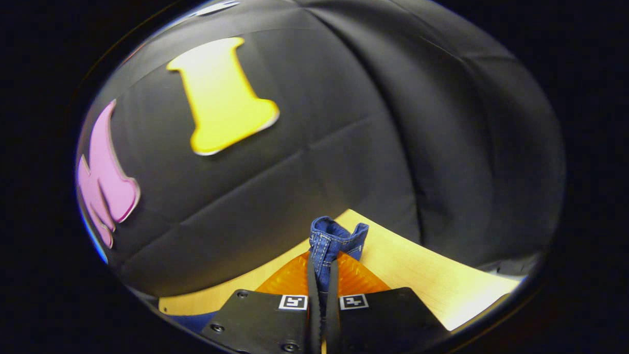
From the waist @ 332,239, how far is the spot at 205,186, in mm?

around 262 millimetres

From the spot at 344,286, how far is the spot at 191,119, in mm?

around 342 millimetres

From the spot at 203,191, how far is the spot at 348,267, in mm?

around 289 millimetres

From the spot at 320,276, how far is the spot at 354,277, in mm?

around 24 millimetres

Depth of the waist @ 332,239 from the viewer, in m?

around 0.120 metres

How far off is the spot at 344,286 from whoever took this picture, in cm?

around 7.3 centimetres

